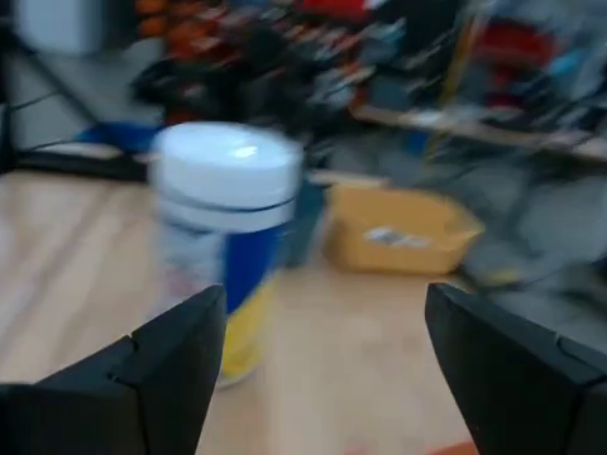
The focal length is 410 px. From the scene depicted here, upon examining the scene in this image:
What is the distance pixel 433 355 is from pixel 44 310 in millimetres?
398

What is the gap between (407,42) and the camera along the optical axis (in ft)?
10.40

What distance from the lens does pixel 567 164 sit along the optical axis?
3877 mm

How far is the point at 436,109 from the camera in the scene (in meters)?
3.00

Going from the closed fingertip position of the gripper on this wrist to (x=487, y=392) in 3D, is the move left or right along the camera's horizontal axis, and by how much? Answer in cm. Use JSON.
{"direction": "right", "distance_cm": 3.0}

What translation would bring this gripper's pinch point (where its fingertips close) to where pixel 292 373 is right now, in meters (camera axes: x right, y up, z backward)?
(-0.016, -0.117, -0.271)

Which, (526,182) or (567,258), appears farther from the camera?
(526,182)

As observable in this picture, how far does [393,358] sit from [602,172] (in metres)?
4.37

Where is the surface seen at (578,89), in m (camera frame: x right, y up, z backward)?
(2.287, 1.153, -3.491)

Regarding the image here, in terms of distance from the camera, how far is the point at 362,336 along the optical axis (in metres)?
0.45

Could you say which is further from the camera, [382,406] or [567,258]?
[567,258]

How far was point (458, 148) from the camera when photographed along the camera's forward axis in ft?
13.49

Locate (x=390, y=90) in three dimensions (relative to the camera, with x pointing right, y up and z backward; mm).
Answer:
(513, 817, -2463)

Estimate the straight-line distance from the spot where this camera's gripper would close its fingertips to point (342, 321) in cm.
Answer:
36.6

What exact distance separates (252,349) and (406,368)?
169mm

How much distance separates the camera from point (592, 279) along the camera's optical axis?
9.142 feet

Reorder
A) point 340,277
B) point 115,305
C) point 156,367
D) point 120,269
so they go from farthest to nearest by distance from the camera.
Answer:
point 340,277 → point 120,269 → point 115,305 → point 156,367

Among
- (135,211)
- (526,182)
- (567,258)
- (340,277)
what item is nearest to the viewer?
(340,277)

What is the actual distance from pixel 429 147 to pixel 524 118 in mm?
957

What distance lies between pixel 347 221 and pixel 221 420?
318 millimetres

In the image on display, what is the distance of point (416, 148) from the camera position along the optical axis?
4.00 metres

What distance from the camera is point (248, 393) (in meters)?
0.35

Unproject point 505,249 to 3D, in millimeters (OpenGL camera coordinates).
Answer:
(1438, -159, -2982)

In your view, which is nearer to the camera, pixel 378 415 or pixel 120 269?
pixel 378 415

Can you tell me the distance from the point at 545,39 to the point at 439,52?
928mm

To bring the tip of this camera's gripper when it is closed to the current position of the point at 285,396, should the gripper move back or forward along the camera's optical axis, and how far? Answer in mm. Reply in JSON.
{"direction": "forward", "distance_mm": 248}

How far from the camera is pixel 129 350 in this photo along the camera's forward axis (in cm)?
6.7
